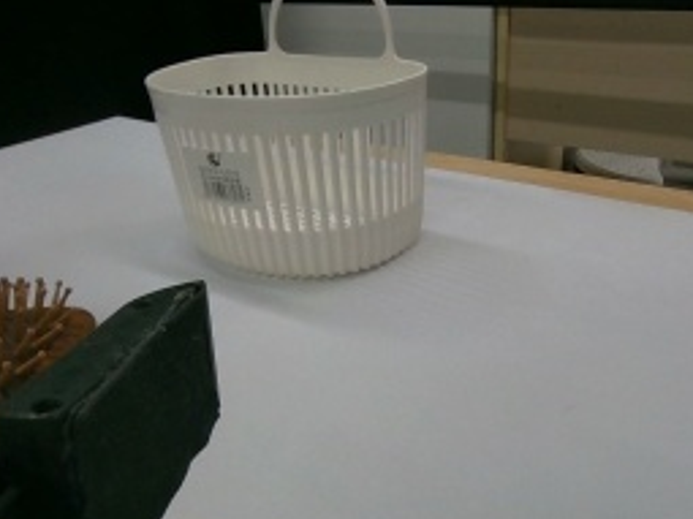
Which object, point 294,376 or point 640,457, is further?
point 294,376

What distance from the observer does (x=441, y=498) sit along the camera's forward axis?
18.9 cm

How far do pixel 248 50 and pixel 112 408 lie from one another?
1.580 meters

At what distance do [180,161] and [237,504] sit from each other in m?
0.192

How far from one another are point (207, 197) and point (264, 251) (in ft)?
0.135

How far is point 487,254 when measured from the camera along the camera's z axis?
1.112 ft

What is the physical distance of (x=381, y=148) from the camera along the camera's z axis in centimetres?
30.1

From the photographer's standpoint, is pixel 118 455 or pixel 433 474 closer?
pixel 118 455

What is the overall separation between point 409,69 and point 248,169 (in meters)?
0.112

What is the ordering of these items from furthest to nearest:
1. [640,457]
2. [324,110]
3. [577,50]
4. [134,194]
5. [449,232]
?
[577,50]
[134,194]
[449,232]
[324,110]
[640,457]

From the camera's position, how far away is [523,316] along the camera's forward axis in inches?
10.96

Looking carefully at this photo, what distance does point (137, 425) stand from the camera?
0.075m

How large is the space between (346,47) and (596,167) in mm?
870

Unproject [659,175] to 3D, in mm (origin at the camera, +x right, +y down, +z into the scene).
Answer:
(997, -270, 1788)

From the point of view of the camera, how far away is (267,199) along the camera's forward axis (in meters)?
0.303

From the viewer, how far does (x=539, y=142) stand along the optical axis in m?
1.466

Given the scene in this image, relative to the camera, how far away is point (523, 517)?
0.179 meters

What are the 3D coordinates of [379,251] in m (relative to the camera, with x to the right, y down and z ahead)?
(0.019, -0.004, 0.328)

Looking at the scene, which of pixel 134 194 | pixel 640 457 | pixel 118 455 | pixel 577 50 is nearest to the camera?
pixel 118 455

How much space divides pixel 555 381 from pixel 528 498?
62 mm

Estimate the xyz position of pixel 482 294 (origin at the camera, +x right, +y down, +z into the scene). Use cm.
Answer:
(7.0, 1.8, 29.9)

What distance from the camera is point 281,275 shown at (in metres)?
0.329

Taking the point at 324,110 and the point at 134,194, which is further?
the point at 134,194
